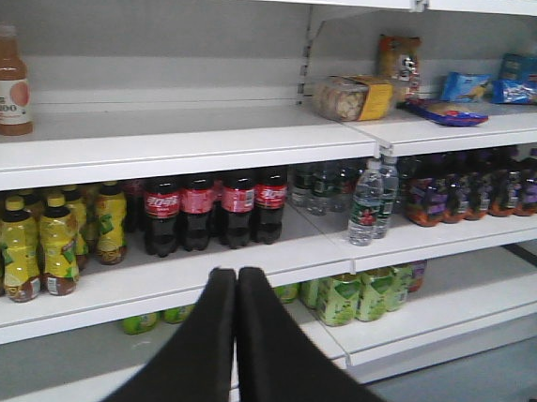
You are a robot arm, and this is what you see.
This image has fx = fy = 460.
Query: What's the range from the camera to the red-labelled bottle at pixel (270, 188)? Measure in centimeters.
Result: Around 107.0 cm.
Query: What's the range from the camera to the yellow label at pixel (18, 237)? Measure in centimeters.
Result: Around 83.4 cm.
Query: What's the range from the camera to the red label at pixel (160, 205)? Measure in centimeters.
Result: Around 100.0 cm.
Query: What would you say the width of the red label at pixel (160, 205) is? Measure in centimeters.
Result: Around 7.2 cm.
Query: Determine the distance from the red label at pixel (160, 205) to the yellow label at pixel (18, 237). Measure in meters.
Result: Around 0.284 m.
